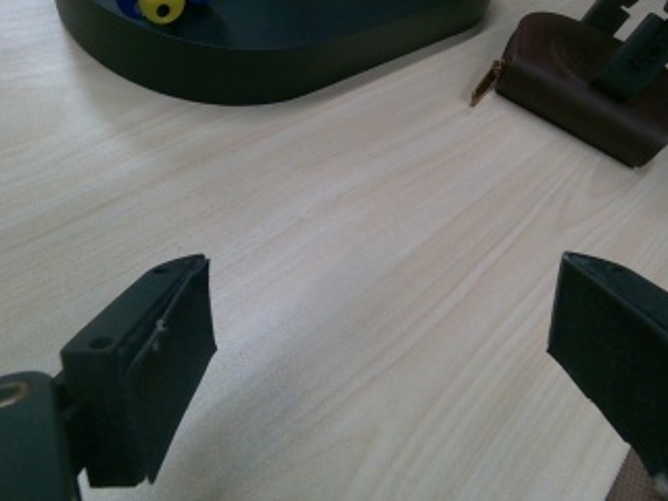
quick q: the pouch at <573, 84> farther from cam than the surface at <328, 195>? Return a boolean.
True
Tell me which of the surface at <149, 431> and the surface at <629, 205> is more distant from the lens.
The surface at <629, 205>.
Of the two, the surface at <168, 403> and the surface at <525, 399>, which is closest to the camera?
The surface at <168, 403>.
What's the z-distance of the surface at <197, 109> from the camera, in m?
0.202 m.
